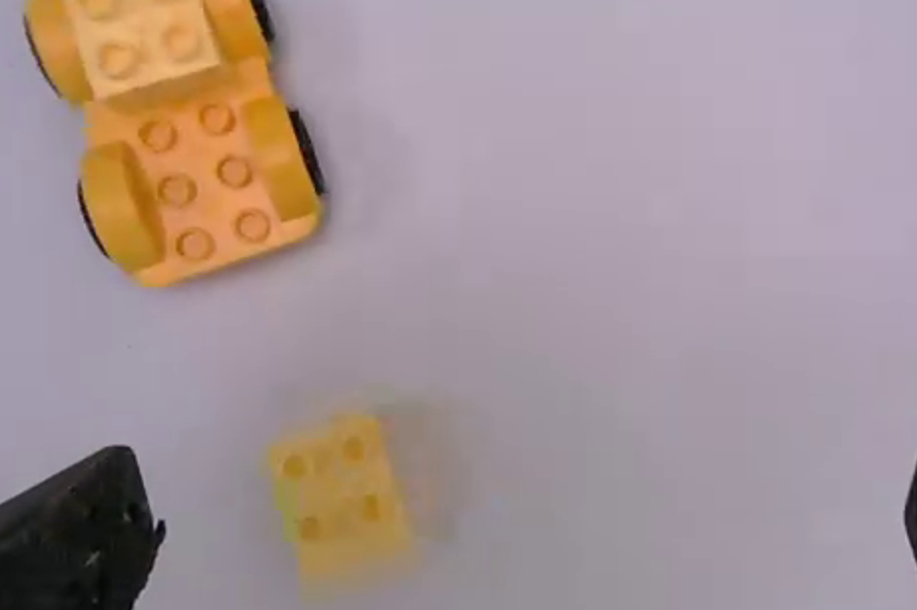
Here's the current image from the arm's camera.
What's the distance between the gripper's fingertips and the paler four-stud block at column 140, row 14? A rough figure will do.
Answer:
~6 inches
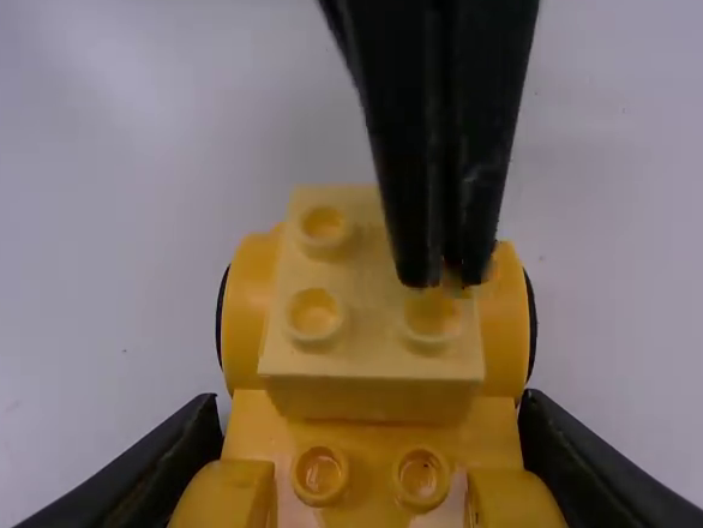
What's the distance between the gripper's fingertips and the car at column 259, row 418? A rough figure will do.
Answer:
~1 inch
